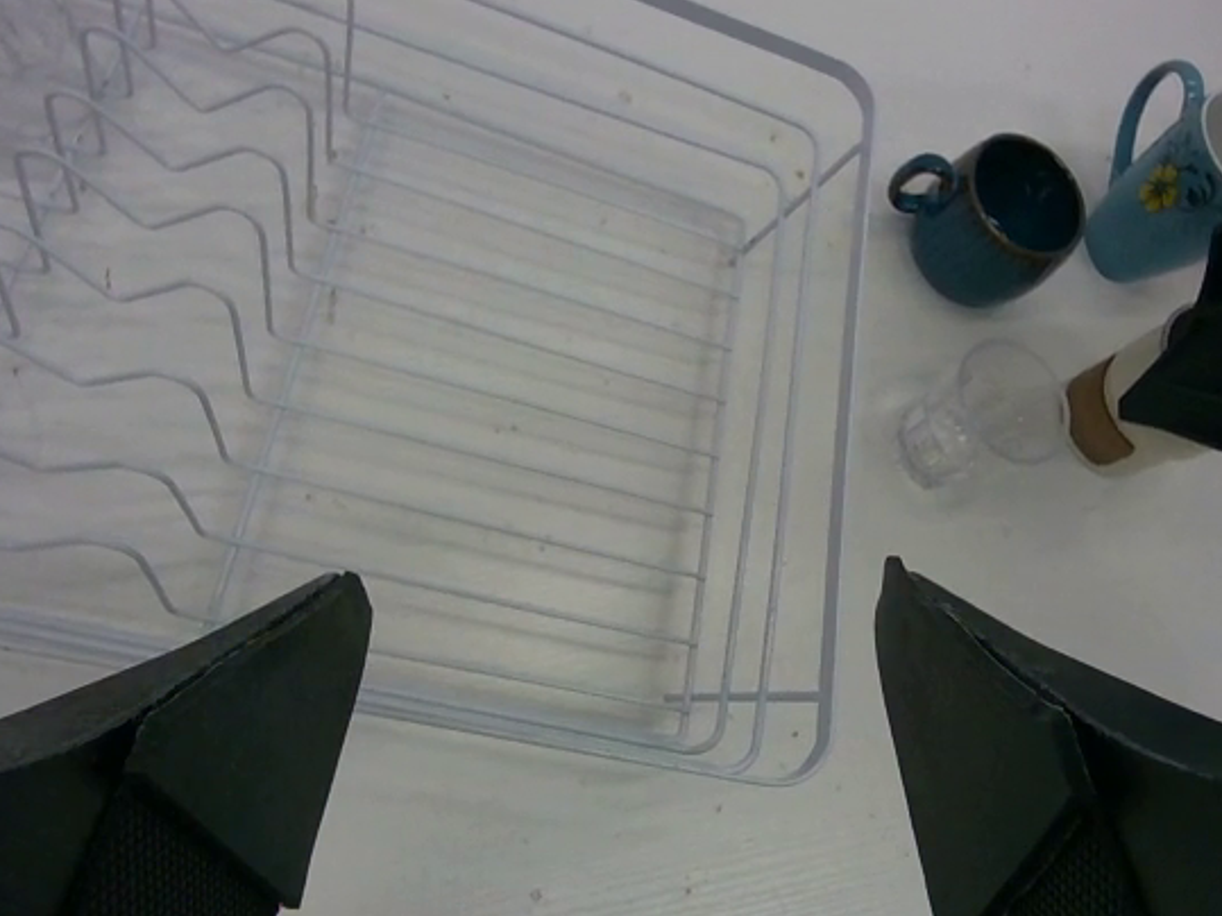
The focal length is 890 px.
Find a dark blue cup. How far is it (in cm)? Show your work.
Position in the image: (987, 234)
Edge pixels: (913, 249), (1073, 181)
Apparent size = sqrt((1073 - 913)**2 + (249 - 181)**2) = 174 px
Physical size ~ 9.5 cm
Depth = focal length * physical size / apparent size = 890 * 9.5 / 174 = 48.6 cm
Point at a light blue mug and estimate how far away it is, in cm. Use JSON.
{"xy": [1218, 168], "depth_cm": 46.4}
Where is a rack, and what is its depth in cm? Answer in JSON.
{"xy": [472, 320], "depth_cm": 41.9}
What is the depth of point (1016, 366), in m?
0.459
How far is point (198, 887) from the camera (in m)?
0.096
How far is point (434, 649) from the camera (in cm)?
36.9
